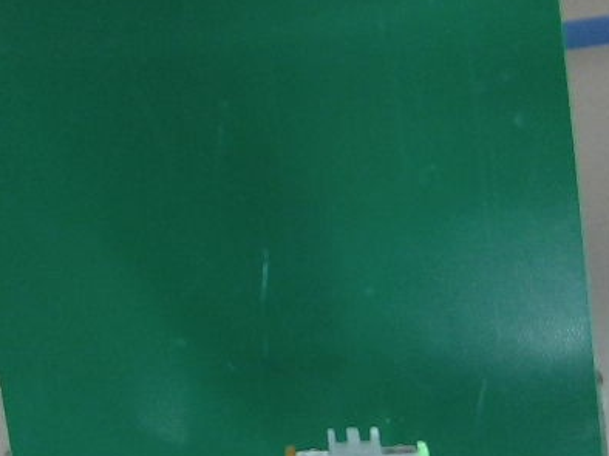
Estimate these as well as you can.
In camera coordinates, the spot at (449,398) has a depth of 177 millimeters.
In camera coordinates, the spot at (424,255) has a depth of 176 millimeters.
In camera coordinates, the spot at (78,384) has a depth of 174 millimeters.
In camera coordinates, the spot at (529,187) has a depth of 176 millimeters.
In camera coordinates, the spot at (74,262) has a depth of 173 millimeters.
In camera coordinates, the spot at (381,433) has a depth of 177 millimeters.
